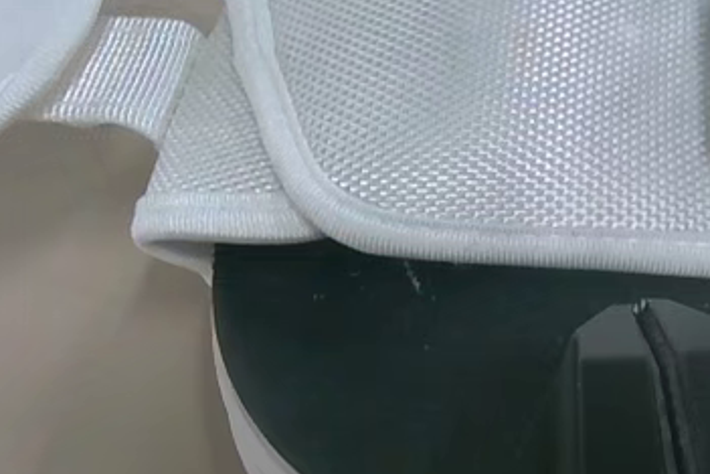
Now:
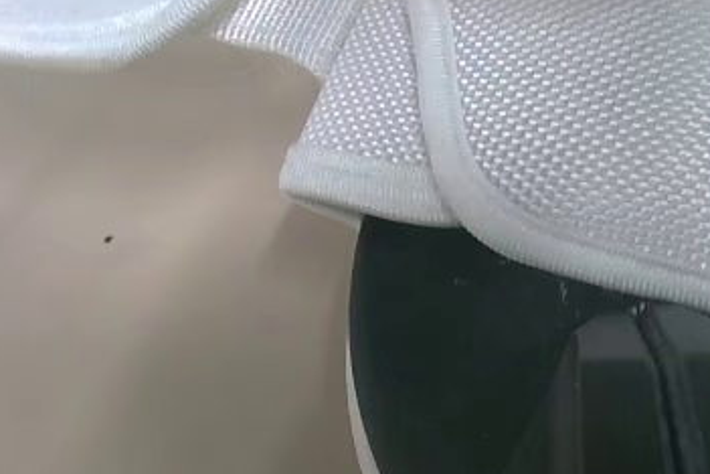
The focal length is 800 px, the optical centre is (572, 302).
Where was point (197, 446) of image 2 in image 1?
out of view
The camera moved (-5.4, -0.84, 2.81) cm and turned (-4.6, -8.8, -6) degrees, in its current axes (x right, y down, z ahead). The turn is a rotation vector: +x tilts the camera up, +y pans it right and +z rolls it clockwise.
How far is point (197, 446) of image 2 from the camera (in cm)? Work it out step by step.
In image 1: out of view, so can't triangulate
Depth by eye ≈ 13.1 cm
